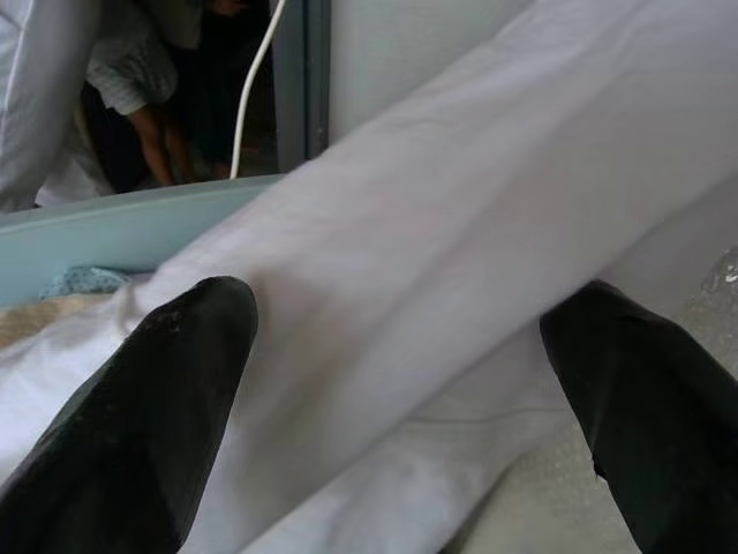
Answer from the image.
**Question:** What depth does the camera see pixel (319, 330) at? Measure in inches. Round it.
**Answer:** 4 in or so.

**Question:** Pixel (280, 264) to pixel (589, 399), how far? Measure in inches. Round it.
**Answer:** Around 3 in.

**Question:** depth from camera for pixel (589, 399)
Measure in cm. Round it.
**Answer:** I'd say 8 cm.

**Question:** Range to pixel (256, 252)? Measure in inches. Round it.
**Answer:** Approximately 4 in.

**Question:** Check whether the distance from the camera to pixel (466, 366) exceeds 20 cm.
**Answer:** Nope

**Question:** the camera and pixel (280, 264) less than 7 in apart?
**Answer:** Yep

